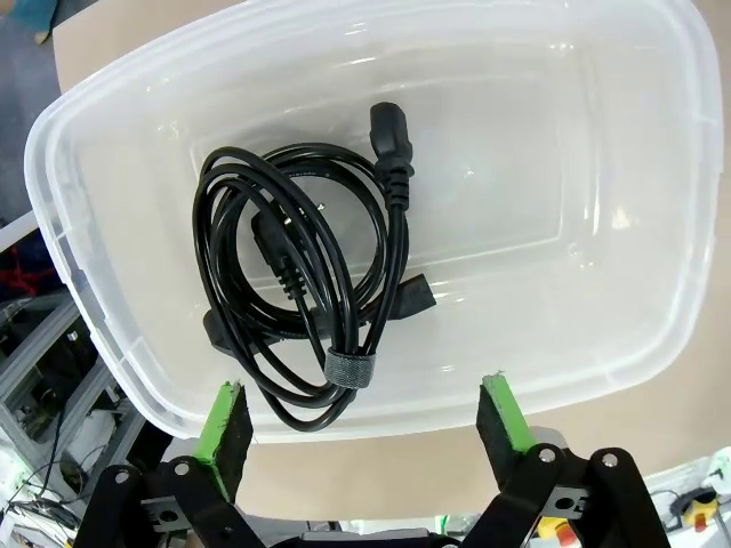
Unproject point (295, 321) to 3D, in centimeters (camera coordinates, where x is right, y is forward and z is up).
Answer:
(-4.4, 26.1, -2.5)

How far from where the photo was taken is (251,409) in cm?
24.2

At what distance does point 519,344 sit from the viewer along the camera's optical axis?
239 millimetres

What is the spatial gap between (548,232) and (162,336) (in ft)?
0.89

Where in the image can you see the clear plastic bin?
(640,228)

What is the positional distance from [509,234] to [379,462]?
0.28 m

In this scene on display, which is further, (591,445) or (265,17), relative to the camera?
(591,445)

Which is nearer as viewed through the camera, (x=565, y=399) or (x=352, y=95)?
(x=565, y=399)

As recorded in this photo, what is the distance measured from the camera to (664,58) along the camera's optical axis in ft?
0.44

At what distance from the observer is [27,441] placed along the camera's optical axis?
2.740ft

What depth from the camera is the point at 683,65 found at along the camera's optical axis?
0.12 meters

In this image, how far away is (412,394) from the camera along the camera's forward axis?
22.9 cm

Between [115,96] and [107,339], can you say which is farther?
[107,339]

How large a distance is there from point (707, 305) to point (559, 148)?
238 mm

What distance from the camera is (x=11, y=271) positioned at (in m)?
1.18

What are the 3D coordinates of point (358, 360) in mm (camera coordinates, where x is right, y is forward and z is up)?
(-3, 172, -33)

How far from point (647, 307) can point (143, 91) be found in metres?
0.30

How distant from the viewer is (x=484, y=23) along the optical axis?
191 mm
